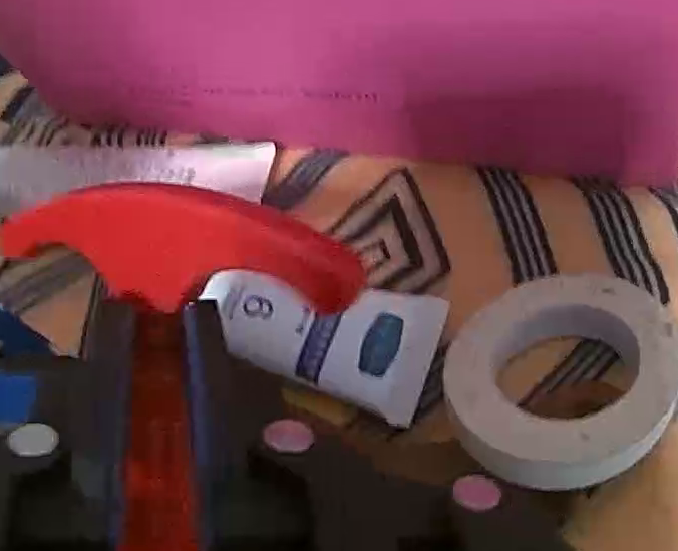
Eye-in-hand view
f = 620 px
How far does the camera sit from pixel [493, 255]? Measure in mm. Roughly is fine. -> About 179mm
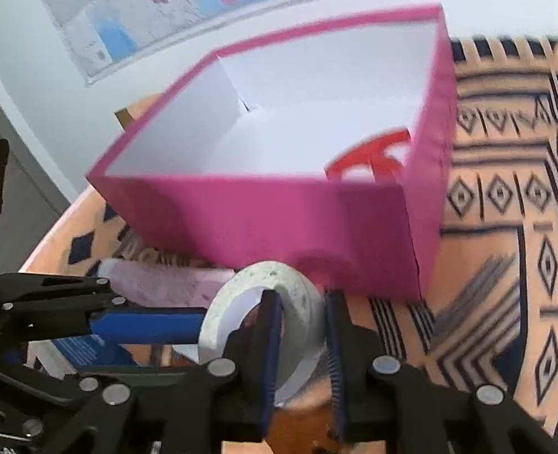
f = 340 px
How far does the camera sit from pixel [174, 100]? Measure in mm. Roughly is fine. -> About 362mm
